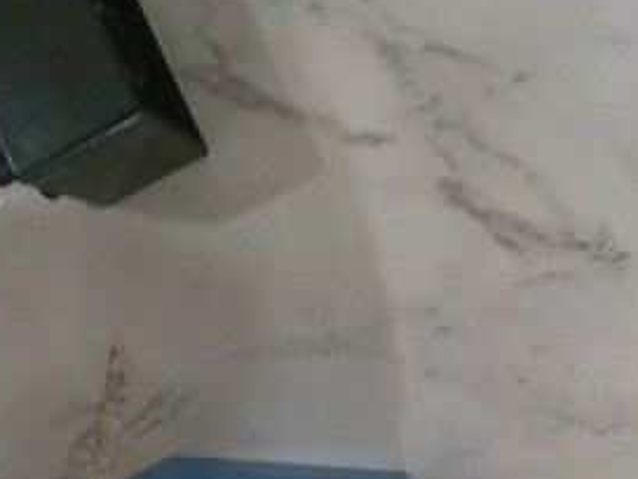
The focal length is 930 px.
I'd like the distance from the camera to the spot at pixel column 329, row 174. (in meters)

0.144 m

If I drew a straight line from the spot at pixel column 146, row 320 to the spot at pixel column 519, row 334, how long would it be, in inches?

2.3 in

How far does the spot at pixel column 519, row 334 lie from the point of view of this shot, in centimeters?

13.8 cm

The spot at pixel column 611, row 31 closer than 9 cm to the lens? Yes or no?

No

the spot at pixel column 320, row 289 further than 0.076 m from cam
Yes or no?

Yes

